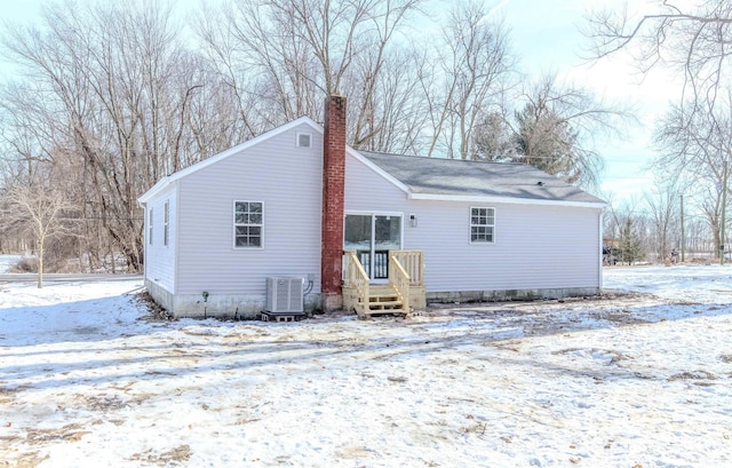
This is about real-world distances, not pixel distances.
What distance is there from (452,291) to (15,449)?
10653 mm

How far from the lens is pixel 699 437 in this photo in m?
4.20

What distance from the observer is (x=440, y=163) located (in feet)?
54.4

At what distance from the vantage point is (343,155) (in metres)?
11.7

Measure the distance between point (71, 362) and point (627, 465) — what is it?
6286mm

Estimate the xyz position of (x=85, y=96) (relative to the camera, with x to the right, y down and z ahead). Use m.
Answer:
(-14.94, -7.30, 28.62)

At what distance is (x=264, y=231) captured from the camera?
11297 mm

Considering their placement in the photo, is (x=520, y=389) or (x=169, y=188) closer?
(x=520, y=389)

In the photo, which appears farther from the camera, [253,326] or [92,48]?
[92,48]

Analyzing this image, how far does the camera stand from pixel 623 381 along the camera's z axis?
6.04 metres

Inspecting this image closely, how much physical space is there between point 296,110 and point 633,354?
80.1 ft

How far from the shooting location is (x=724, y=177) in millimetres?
28109

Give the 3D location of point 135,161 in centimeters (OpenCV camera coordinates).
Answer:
(-1243, -389, 2902)

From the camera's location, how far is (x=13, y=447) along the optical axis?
3873 mm

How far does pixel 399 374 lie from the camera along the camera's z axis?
631 centimetres

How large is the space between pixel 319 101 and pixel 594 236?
59.6 feet

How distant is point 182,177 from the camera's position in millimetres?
10547

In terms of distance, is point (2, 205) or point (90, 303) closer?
point (90, 303)

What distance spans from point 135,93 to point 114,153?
3.43 metres

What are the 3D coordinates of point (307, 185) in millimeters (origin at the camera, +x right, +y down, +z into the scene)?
(-1280, -1044, 11688)

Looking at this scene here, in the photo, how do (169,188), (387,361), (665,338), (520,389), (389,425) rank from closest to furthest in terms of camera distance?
(389,425)
(520,389)
(387,361)
(665,338)
(169,188)

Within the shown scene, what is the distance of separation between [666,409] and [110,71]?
3014 cm

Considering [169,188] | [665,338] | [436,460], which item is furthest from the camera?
[169,188]
